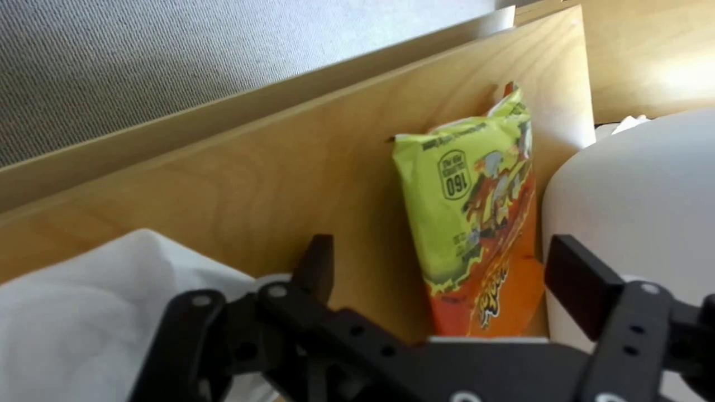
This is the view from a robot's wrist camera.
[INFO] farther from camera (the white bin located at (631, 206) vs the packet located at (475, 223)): the white bin
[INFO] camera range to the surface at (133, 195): 11.3 cm
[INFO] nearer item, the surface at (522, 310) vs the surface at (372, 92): the surface at (372, 92)
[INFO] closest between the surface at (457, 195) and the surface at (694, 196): the surface at (457, 195)
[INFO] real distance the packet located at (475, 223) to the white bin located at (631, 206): 10.3 cm
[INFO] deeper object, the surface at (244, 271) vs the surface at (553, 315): the surface at (553, 315)
